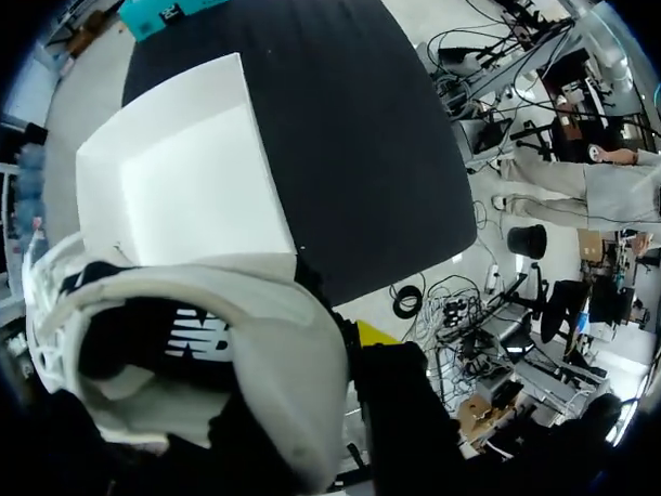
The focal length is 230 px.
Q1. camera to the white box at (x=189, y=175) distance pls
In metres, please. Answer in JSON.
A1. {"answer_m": 0.327}

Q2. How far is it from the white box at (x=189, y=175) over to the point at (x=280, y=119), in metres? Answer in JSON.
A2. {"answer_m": 0.188}

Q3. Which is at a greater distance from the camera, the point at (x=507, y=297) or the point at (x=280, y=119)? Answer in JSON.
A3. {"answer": "point at (x=507, y=297)"}

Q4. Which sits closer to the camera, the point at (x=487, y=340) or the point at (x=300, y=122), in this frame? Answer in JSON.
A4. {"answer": "point at (x=300, y=122)"}

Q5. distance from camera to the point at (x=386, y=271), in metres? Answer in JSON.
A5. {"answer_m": 0.412}

